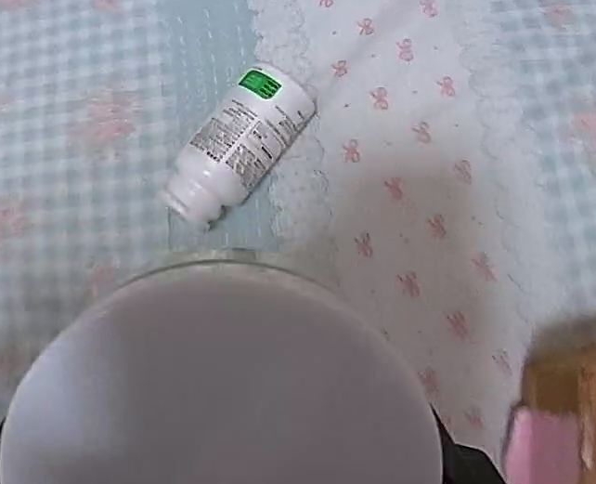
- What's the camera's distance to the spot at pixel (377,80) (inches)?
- In this image, the depth of the spot at pixel (377,80) is roughly 13.9 in.
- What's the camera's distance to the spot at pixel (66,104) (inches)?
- In this image, the depth of the spot at pixel (66,104) is roughly 14.3 in.
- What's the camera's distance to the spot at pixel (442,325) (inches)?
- In this image, the depth of the spot at pixel (442,325) is roughly 12.8 in.
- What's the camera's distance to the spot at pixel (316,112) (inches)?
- In this image, the depth of the spot at pixel (316,112) is roughly 13.9 in.
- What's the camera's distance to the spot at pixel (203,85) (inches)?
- In this image, the depth of the spot at pixel (203,85) is roughly 14.2 in.
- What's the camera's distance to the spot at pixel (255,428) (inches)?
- In this image, the depth of the spot at pixel (255,428) is roughly 3.1 in.
